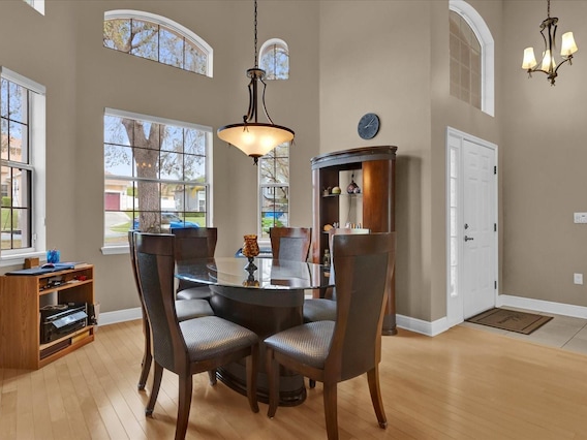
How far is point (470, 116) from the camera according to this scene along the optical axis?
4.30m

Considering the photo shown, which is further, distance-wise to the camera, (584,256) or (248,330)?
(584,256)

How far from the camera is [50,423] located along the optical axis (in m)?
2.02

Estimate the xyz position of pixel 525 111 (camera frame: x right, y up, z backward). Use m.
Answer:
(3.04, 1.43, -4.75)

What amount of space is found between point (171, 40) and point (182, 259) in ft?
9.89

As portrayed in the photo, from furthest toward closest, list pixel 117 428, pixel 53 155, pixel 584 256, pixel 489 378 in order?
pixel 584 256, pixel 53 155, pixel 489 378, pixel 117 428

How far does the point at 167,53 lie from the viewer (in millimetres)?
4575

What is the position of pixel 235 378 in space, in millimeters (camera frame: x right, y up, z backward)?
(-411, -1112, -2477)

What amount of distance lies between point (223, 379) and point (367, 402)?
1014 millimetres

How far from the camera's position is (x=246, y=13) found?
503 cm

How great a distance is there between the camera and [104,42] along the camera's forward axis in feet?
13.4

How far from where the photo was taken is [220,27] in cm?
496

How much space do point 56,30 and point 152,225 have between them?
7.41ft

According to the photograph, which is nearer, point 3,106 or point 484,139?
point 3,106

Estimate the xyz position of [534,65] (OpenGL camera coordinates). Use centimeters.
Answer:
(248, 159, -372)

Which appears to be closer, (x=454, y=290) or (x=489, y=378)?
(x=489, y=378)

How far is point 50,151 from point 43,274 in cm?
126

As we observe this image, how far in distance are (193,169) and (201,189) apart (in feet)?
0.92

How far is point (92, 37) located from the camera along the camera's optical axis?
388 centimetres

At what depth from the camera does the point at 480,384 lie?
2.60 meters

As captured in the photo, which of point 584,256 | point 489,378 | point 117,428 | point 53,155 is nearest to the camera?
point 117,428

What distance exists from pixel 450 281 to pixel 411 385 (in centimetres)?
166

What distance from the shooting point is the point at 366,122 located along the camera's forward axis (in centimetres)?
416
